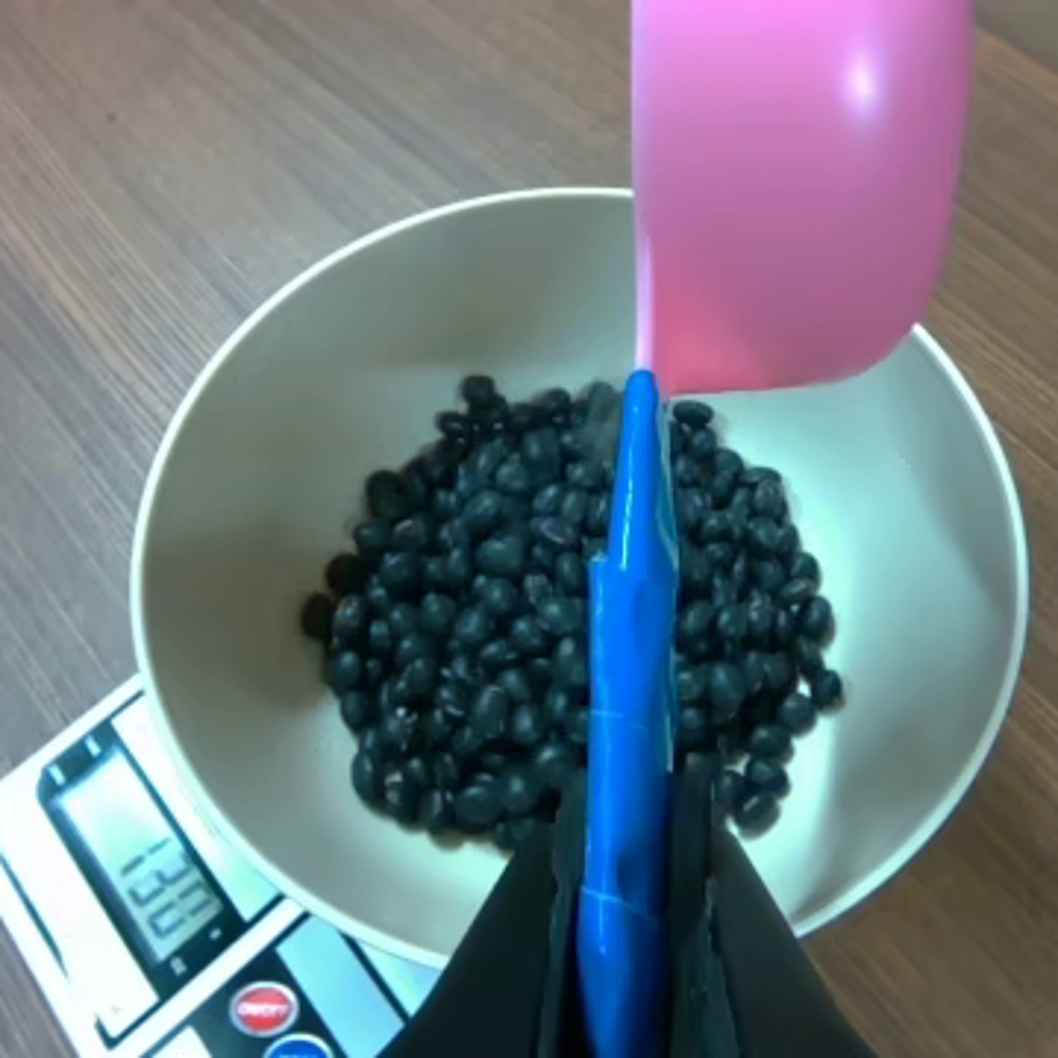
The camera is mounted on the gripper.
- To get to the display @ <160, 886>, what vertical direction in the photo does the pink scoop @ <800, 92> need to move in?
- down
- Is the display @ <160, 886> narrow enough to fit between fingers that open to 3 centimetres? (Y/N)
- Y
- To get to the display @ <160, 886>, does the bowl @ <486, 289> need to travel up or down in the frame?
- down
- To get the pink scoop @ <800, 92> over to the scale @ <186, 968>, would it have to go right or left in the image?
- left
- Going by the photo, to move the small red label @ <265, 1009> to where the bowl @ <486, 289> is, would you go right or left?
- right
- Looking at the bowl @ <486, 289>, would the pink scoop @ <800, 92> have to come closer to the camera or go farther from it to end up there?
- farther
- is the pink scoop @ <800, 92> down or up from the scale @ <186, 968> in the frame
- up
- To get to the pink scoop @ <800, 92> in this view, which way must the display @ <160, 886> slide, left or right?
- right
